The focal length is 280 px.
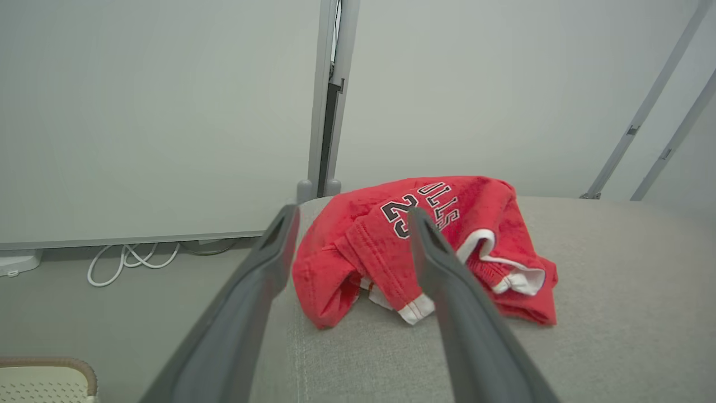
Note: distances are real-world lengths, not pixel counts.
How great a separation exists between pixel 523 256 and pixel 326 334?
7.73 inches

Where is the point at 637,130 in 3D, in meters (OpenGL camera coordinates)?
(1.024, 0.250, -0.938)

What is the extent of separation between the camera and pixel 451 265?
78 millimetres

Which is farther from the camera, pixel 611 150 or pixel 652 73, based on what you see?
pixel 611 150

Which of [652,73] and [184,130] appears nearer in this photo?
[184,130]

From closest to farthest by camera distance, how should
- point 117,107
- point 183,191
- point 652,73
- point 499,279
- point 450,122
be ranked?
point 499,279 → point 117,107 → point 183,191 → point 450,122 → point 652,73

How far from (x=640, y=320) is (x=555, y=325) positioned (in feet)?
0.39

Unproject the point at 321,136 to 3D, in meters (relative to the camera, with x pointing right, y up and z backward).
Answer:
(-0.085, 0.154, -0.677)

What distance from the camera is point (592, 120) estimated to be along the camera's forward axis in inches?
34.31

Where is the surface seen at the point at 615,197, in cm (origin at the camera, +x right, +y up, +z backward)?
(104.2, 0.7, -105.5)

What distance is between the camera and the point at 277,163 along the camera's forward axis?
0.68 m

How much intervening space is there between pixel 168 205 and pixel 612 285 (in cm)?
85.3

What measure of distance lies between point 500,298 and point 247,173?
0.60 meters

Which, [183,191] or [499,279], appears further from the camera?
[183,191]

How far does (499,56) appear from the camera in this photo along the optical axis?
0.67 meters

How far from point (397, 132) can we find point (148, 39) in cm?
55.5

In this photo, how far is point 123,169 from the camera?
58.4cm

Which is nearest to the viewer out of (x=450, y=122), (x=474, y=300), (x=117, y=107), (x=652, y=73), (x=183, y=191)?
(x=474, y=300)

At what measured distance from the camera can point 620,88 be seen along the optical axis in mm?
826

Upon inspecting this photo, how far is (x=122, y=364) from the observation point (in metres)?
0.50

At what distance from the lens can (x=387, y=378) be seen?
21.6 cm

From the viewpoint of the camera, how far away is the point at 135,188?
0.61m
